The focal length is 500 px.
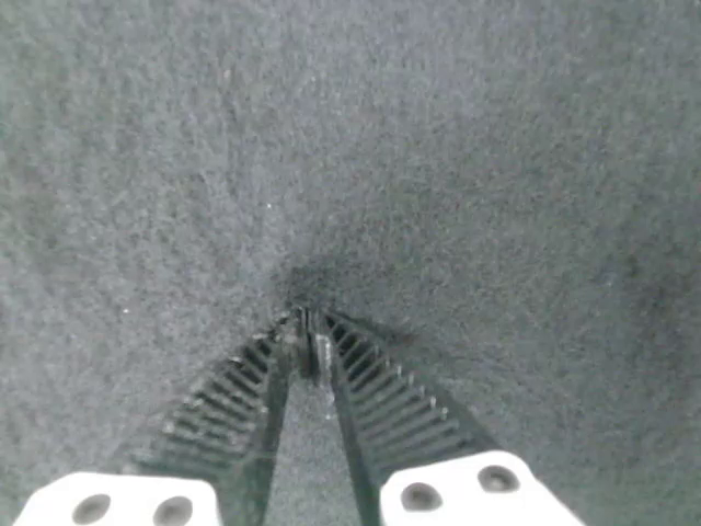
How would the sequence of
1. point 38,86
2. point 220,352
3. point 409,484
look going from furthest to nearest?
point 220,352, point 38,86, point 409,484

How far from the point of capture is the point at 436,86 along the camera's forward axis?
0.386 feet

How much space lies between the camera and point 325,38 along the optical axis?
11.4 cm

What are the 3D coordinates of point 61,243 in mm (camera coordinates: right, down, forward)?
(-68, -3, 120)

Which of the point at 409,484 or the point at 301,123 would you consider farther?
the point at 301,123

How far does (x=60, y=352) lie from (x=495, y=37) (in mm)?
134

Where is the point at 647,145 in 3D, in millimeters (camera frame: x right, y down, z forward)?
(75, -27, 123)

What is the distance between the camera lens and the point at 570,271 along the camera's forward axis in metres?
0.133

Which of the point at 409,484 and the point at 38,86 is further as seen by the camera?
the point at 38,86

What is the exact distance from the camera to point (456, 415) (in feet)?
0.290

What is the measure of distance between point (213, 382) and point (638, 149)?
0.114 m

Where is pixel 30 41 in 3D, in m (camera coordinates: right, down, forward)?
(-0.070, -0.048, 0.111)

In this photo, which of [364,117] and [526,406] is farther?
[526,406]

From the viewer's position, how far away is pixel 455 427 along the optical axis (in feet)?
0.283

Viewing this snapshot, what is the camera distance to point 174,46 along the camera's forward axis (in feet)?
0.370

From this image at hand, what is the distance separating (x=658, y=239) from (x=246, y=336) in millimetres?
111

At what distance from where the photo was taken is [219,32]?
0.112m

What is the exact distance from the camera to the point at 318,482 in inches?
5.70

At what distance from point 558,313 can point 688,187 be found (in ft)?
0.148

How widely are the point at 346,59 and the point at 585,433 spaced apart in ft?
0.410

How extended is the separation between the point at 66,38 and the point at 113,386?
8.7cm

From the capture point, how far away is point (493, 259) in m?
0.131

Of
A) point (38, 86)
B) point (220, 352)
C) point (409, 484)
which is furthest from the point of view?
point (220, 352)
